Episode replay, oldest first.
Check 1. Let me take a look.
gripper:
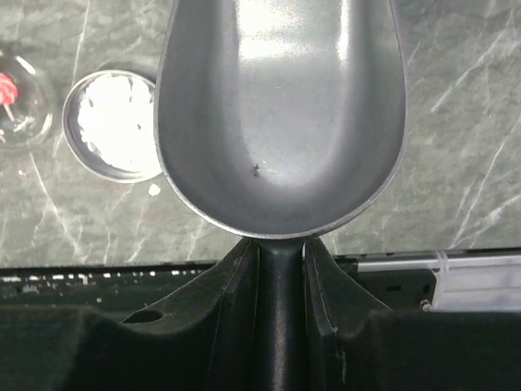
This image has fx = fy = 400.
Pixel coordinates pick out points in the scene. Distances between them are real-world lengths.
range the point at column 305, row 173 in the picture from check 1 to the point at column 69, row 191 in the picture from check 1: 0.261 m
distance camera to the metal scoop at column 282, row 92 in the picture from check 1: 0.158 m
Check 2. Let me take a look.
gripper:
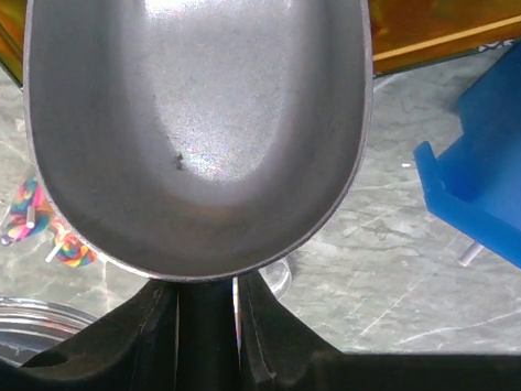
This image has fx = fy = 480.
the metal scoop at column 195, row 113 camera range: 0.134 m
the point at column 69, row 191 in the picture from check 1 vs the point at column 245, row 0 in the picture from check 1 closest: The point at column 245, row 0 in the picture from check 1
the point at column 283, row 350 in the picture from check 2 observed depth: 0.079 m
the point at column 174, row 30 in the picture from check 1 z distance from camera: 0.138 m
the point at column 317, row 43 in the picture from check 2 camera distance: 0.127 m
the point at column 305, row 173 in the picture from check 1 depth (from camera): 0.156 m
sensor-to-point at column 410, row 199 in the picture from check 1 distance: 0.360 m
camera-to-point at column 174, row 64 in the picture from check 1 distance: 0.140 m
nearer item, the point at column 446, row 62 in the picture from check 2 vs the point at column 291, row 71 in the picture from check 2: The point at column 291, row 71 in the picture from check 2
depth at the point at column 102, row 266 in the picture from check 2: 0.324 m
